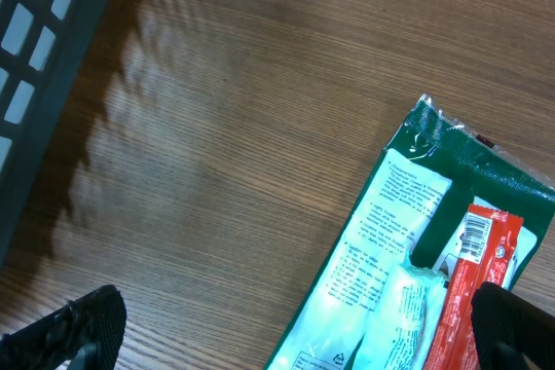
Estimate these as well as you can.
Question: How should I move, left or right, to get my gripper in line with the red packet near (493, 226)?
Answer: Right

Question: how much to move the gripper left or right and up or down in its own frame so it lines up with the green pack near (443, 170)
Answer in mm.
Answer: 109mm to the right; 27mm down

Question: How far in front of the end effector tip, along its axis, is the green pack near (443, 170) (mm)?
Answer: About 160mm

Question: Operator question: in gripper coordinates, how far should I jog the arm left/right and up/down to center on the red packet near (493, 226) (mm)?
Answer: 129mm to the right; 48mm down

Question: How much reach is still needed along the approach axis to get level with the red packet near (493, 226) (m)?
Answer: About 0.114m

